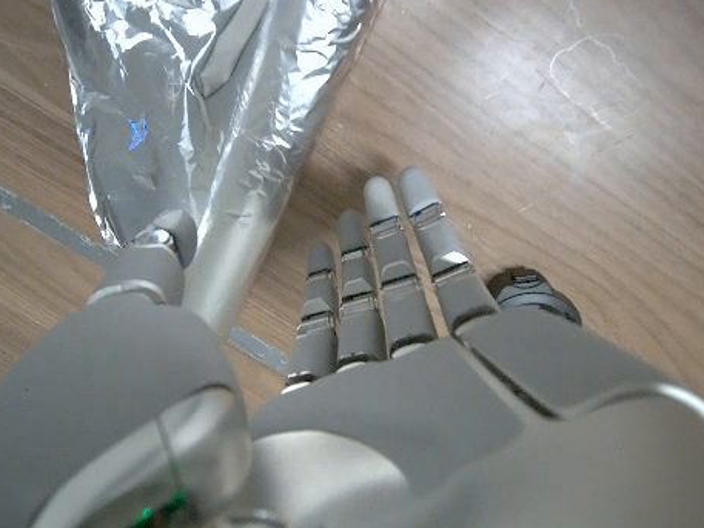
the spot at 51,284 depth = 0.242 m.
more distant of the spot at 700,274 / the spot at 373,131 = The spot at 700,274.
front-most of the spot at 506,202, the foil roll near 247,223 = The foil roll near 247,223.
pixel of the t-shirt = Not in this picture.
